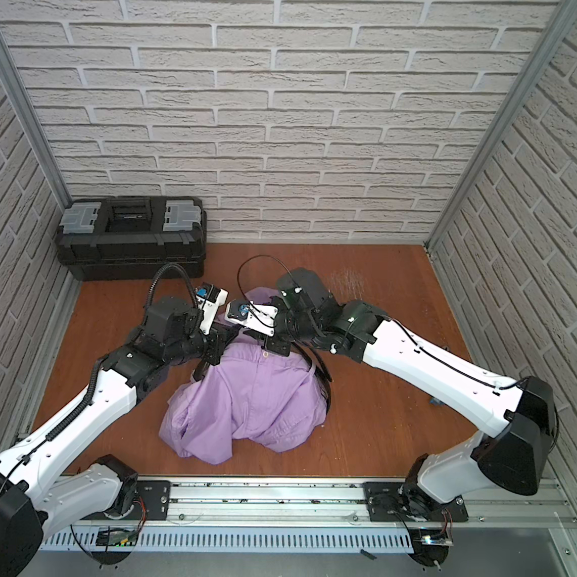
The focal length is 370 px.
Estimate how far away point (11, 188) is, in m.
0.880
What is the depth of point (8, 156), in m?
0.868
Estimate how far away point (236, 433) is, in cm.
76.8
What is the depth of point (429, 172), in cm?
106.9
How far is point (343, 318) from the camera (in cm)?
54.7
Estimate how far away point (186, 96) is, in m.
0.902
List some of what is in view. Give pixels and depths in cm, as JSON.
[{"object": "black plastic toolbox", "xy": [98, 238], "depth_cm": 99.5}]
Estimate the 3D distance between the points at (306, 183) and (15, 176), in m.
0.777
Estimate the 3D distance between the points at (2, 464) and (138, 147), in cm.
82.6
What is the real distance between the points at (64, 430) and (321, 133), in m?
0.895
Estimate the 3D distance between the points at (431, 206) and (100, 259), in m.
1.024
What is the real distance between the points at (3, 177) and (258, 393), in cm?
76.3
